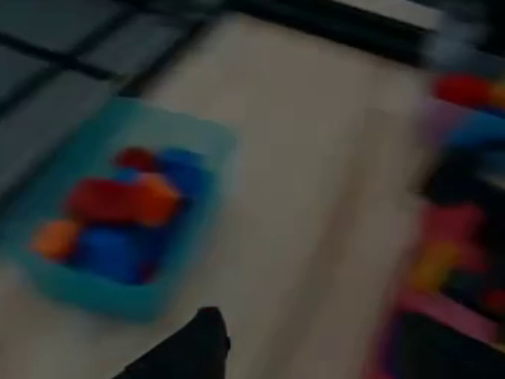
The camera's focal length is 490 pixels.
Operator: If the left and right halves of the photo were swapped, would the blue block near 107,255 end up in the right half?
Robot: yes
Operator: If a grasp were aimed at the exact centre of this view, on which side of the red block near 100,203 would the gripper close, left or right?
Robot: right
